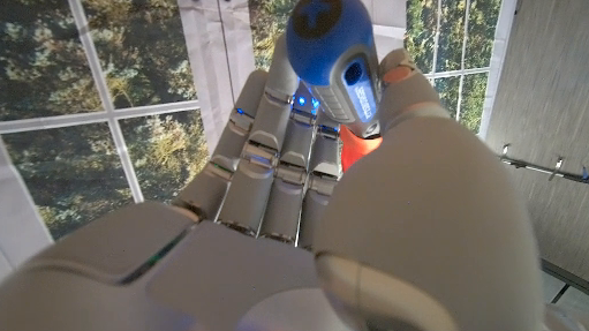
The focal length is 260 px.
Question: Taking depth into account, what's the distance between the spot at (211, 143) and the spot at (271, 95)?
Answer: Around 361 mm.

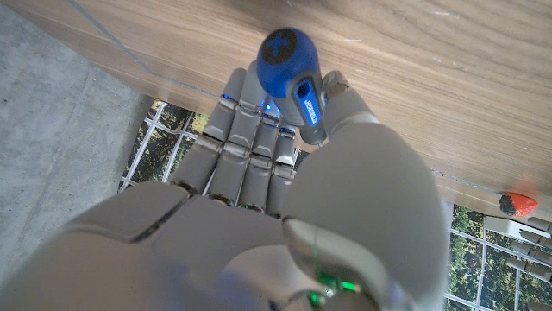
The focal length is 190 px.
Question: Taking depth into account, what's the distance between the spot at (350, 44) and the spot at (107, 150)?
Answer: Around 787 mm.

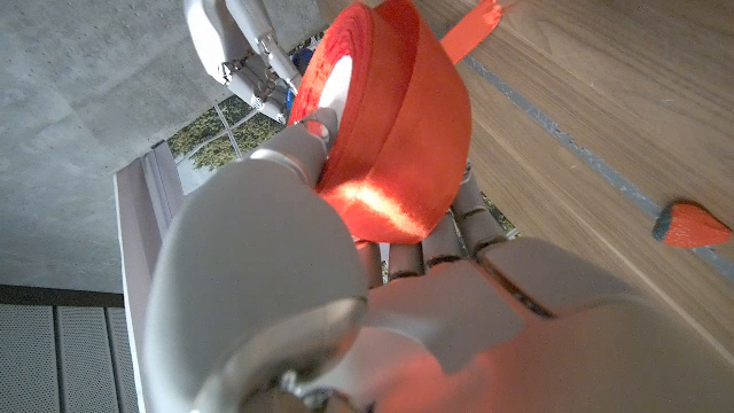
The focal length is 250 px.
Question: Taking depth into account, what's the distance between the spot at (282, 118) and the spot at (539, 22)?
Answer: Around 330 mm.

